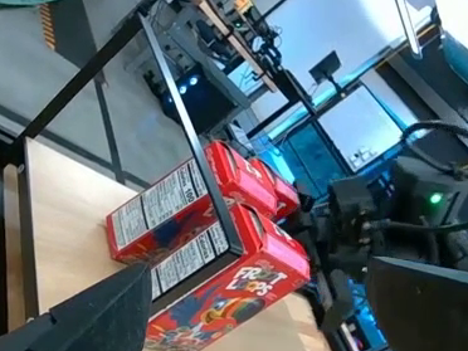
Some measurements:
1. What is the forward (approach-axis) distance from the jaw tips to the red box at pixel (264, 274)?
13.6 cm
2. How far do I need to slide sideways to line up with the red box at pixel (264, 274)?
right: 1.9 cm
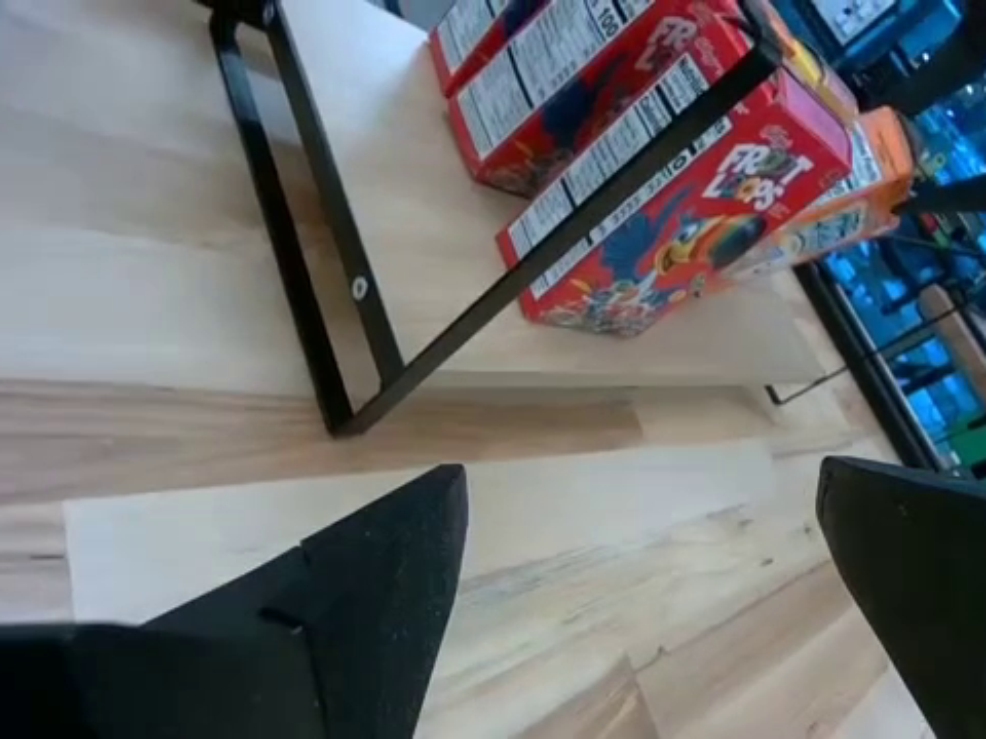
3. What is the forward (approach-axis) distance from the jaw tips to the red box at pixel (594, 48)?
15.6 cm
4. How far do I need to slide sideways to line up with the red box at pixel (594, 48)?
left: 0.5 cm
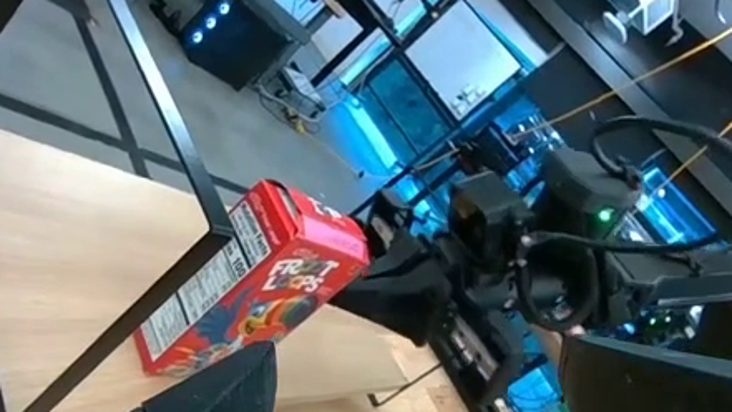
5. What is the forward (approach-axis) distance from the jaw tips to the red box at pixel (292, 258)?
15.1 cm
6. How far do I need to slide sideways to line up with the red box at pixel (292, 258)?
left: 4.6 cm
